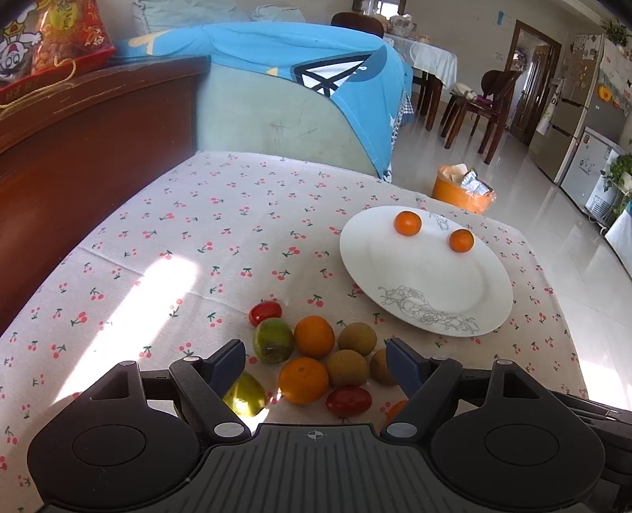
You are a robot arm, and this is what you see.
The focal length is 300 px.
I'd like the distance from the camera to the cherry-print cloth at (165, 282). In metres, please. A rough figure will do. 0.24 m
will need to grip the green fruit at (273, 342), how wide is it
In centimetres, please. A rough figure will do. 3 cm
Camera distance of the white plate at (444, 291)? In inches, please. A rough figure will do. 11 in
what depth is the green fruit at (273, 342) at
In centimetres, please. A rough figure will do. 20 cm
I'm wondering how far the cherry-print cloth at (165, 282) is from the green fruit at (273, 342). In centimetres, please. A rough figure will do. 12 cm
